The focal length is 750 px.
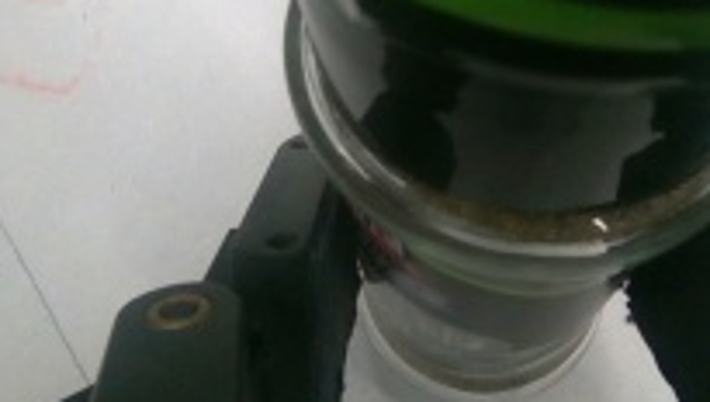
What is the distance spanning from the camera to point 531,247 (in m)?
0.061

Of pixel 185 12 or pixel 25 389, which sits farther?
pixel 185 12

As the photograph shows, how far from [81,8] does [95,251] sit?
0.192 ft

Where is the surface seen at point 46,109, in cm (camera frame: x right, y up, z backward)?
(-6.3, 1.9, -16.1)

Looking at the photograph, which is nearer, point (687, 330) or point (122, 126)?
point (687, 330)

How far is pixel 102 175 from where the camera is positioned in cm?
15.3

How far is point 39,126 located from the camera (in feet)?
0.521

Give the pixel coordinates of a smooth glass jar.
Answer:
[559, 74]

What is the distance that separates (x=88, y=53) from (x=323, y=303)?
4.41 inches

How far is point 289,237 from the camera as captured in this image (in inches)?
3.01

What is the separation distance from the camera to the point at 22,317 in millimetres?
143

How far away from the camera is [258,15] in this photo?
16.5 cm

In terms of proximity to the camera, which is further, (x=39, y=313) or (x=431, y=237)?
(x=39, y=313)

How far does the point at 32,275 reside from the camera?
0.146 meters

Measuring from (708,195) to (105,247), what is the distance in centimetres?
11.5

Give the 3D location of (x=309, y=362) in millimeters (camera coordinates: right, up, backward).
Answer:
(-4, -15, -75)

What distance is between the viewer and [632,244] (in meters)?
0.061
